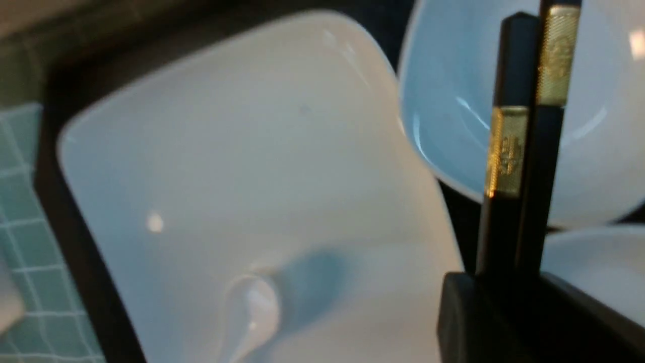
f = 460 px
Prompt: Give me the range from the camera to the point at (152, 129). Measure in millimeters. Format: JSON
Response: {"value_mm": 294}

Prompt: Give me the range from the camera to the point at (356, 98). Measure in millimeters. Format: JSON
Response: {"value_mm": 251}

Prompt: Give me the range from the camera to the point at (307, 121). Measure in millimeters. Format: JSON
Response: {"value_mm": 263}

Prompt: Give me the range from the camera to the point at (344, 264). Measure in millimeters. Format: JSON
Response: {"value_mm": 282}

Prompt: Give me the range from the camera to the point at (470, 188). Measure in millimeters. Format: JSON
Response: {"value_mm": 224}

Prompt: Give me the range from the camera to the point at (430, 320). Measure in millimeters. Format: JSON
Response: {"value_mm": 272}

